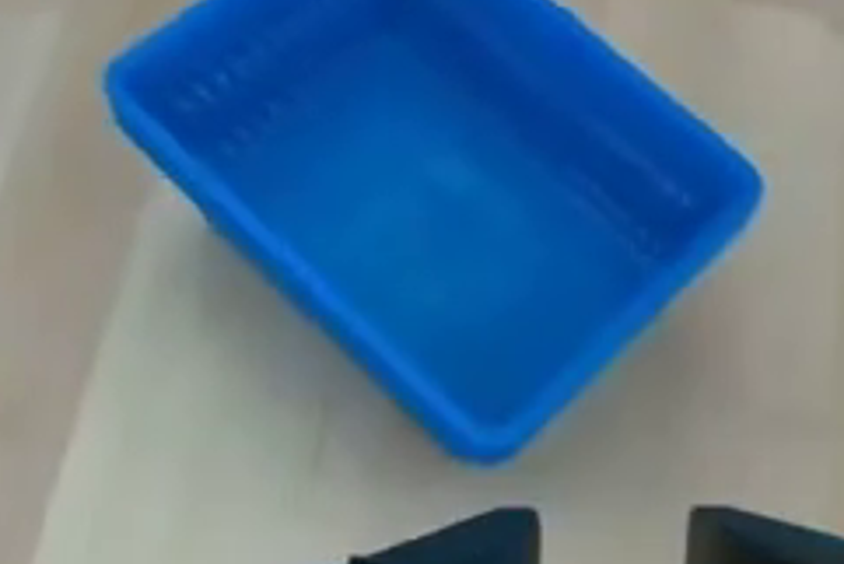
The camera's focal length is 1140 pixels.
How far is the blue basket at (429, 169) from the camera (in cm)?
34.9
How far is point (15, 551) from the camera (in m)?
0.347
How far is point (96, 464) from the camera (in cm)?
35.8
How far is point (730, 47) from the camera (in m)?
0.439
